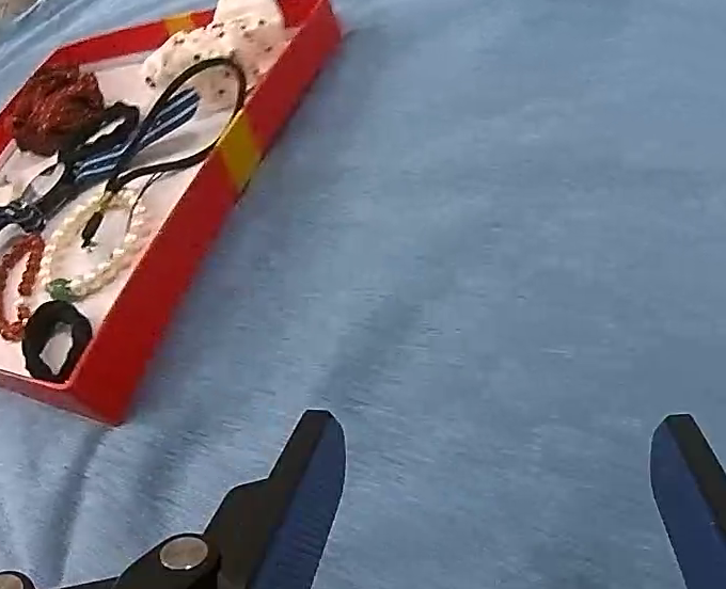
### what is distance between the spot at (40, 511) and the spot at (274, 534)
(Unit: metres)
approx. 0.201 m

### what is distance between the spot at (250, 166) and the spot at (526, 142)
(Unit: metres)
approx. 0.129 m

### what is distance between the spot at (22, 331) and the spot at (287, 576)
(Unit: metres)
approx. 0.257 m

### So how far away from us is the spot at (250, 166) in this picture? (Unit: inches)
approx. 12.0 in

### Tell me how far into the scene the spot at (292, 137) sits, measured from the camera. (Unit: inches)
approx. 12.6 in

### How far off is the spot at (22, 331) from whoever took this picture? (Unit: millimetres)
approx. 291 mm

